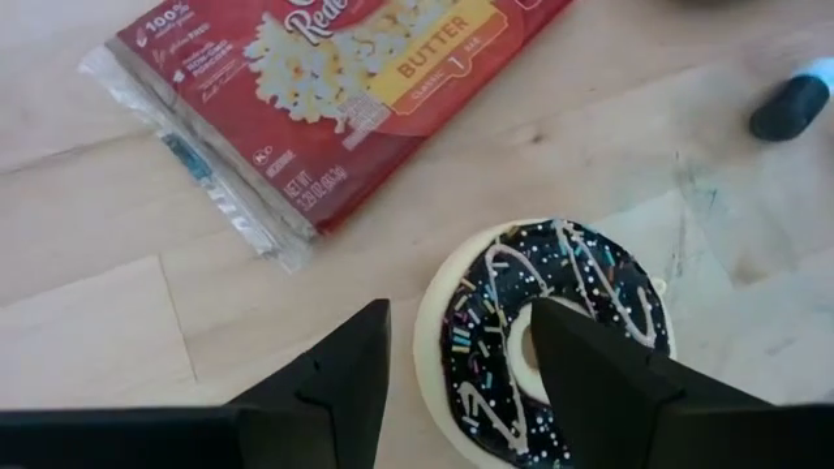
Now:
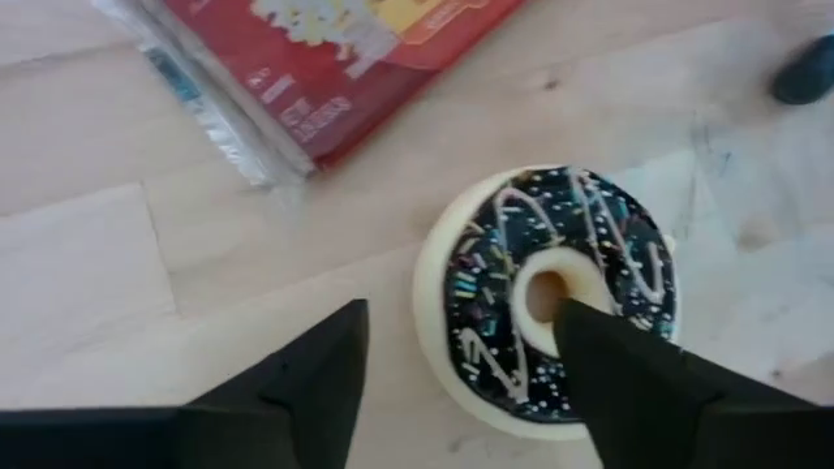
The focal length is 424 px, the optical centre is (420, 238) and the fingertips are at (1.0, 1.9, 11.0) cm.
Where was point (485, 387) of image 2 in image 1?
[486, 438]
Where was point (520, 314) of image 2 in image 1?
[516, 365]
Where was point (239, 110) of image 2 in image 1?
[246, 184]
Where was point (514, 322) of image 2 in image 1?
[510, 373]
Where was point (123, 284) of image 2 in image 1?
[143, 351]
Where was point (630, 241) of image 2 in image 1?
[617, 288]
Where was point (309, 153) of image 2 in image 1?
[311, 220]
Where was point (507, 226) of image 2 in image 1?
[497, 281]
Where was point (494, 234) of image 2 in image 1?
[485, 289]
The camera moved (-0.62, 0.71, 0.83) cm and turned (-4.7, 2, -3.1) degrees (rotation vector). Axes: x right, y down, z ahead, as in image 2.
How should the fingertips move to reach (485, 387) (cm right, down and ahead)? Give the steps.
Same point in image 1: (486, 438)
Lens distortion: small
Corrected for the turn = (486, 438) rotated by (4.7, -2, 3.1) degrees = (459, 399)
Parallax in x = 459 - 485 = -26 px
Pixels from centre = 459 - 420 = 39 px
Depth = (focal length × move right - pixels from centre × move ahead) / parallax = (424 × (-0.62) - 39 × 0.83) / (-26) = (-262.88 - 32.37) / (-26) = -295.25 / (-26) = 11.4 cm
Right of the camera = (x - centre x) × depth / focal length = (485 - 420) × 11.4 / 424 = 1.7 cm
Down from the camera = (y - centre y) × depth / focal length = (387 - 238) × 11.4 / 424 = 4.0 cm
From the fingertips = (right, down, depth) - fingertips = (1.7, 4.0, 11.4) - (1.0, 1.9, 11.0) = (0.7, 2.1, 0.4) cm
If I closed now, would that point be between the fingertips? no
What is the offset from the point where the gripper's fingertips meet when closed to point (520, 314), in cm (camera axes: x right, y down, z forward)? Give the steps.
Same point in image 1: (516, 365)
Lens distortion: small
Corrected for the turn = (516, 365) rotated by (4.7, -2, 3.1) degrees = (493, 332)
Parallax in x = 493 - 520 = -27 px
Pixels from centre = 493 - 420 = 73 px
Depth = (focal length × move right - pixels from centre × move ahead) / parallax = (424 × (-0.62) - 73 × 0.83) / (-27) = (-262.88 - 60.59) / (-27) = -323.47 / (-27) = 12.0 cm
Right of the camera = (x - centre x) × depth / focal length = (520 - 420) × 12.0 / 424 = 2.8 cm
Down from the camera = (y - centre y) × depth / focal length = (314 - 238) × 12.0 / 424 = 2.2 cm
From the fingertips = (right, down, depth) - fingertips = (2.8, 2.2, 12.0) - (1.0, 1.9, 11.0) = (1.8, 0.3, 1.0) cm
If I closed now, would that point be between the fingertips? maybe
